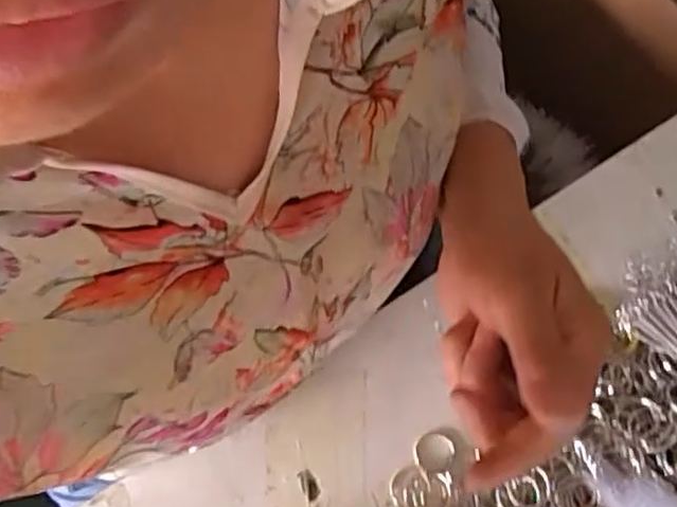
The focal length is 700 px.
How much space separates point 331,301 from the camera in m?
0.31

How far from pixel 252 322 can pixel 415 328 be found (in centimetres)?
18.6

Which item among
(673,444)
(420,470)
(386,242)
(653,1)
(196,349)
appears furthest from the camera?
(653,1)

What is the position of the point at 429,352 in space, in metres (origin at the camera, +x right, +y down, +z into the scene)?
(0.058, 0.063, 0.444)

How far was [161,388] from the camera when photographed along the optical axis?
0.28 meters

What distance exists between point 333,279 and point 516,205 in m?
0.09

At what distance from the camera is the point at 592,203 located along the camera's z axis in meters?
0.46

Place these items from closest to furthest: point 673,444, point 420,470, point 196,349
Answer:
point 196,349 → point 673,444 → point 420,470

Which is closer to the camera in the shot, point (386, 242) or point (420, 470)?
point (386, 242)

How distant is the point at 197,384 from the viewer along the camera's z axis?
0.941ft

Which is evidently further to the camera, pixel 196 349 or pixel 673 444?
pixel 673 444

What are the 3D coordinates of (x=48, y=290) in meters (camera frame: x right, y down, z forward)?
(-0.089, 0.011, 0.223)

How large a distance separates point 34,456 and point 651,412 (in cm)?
32.0

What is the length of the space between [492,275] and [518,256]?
0.53 inches

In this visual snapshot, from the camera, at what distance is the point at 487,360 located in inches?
11.62

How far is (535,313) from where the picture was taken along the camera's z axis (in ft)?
0.89

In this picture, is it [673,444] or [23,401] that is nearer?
[23,401]

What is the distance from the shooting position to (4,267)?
0.21 metres

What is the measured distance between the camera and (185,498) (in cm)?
44.3

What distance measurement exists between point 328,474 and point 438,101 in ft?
0.79

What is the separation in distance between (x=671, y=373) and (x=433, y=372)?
0.460 feet

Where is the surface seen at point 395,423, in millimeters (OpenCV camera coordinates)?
(36, 106, 439)

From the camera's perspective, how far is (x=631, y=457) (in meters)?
0.38
